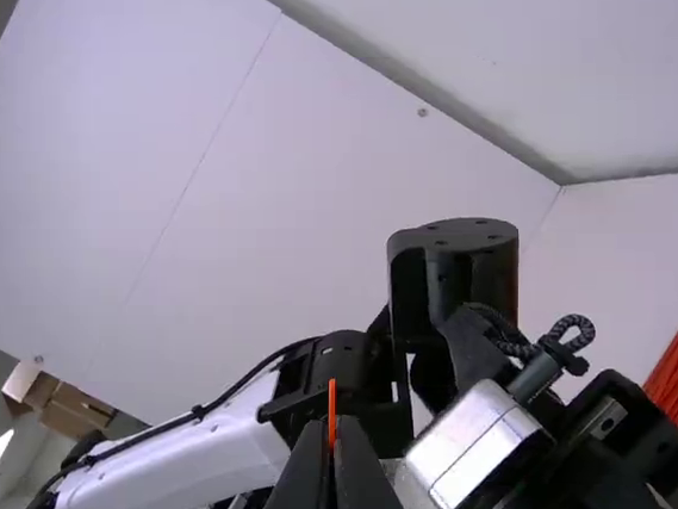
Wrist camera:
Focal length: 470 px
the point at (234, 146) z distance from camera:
83.7 centimeters
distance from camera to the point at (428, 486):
14.5 centimeters
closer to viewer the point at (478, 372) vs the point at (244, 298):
The point at (478, 372)
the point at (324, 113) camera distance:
84.8 centimeters
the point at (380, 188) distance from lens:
86.6 centimeters
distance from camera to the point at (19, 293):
83.1 centimeters
